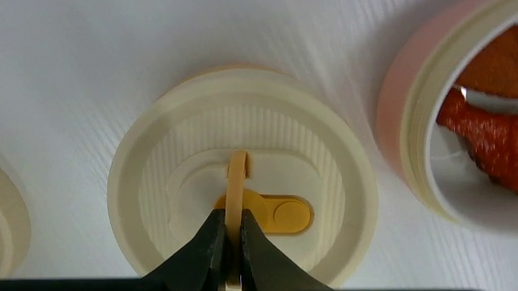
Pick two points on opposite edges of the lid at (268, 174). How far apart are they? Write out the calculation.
Real size ~ 11.0 cm
Edges: (111, 166), (374, 181)
Size in the image = sqrt((374 - 111)**2 + (181 - 166)**2) = 263 px
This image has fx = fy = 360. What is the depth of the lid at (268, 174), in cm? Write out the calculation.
Depth = focal length * real size / size in the image = 360 * 11.0 / 263 = 15.1 cm
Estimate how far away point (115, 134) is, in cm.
20.9
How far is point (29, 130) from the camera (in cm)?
20.8
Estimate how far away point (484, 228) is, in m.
0.166
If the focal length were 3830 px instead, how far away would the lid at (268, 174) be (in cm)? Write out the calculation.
Depth = focal length * real size / size in the image = 3830 * 11.0 / 263 = 160.2 cm
